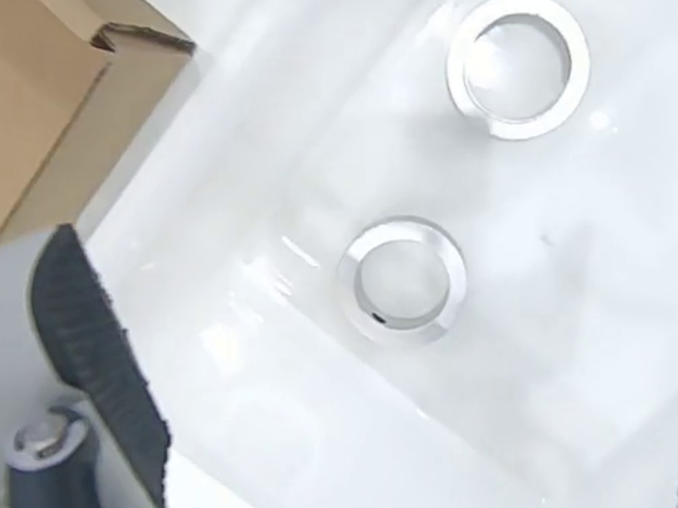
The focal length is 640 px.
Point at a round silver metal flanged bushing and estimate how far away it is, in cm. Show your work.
Location: (520, 8)
Opposite edges: (476, 122), (563, 6)
Size in pixels = √((563 - 476)² + (122 - 6)²) = 145 px
Actual size ≈ 5.1 cm
Distance = focal length × actual size / size in pixels = 640 × 5.1 / 145 = 22.5 cm
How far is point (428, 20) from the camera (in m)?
0.23
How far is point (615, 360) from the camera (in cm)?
25.8
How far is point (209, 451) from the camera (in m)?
0.28
